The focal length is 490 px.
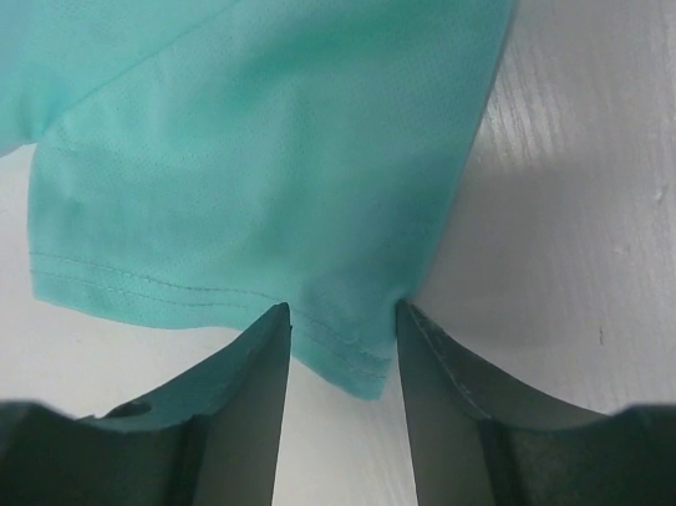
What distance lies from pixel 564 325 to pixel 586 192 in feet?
0.12

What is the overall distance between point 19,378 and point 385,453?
8.46 inches

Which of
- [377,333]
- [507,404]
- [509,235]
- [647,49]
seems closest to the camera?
[507,404]

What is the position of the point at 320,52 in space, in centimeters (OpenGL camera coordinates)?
(-0.5, 5.3, -12.9)

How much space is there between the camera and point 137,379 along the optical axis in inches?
8.61

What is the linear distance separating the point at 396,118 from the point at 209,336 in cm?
11.3

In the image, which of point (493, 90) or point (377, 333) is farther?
point (377, 333)

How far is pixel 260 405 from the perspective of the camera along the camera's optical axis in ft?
0.31

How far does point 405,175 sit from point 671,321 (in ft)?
0.25

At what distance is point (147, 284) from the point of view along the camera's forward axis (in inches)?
6.16

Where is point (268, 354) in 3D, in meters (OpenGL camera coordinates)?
(-0.015, -0.022, -0.105)

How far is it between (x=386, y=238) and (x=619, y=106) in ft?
0.22

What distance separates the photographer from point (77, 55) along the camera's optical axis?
0.16 m

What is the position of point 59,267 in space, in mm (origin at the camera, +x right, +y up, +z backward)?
(-91, -5, -159)

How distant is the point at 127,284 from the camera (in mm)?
157

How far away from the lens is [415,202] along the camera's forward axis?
0.13 metres

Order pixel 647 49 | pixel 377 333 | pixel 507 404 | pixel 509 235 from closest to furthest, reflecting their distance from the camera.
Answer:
1. pixel 507 404
2. pixel 647 49
3. pixel 509 235
4. pixel 377 333

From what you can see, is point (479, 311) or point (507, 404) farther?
point (479, 311)

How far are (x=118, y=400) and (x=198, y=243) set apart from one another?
12.0cm

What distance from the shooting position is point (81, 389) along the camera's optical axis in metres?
0.24

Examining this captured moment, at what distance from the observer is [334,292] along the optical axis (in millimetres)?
150

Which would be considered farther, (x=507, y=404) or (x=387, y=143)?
(x=387, y=143)

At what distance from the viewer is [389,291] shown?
145 mm
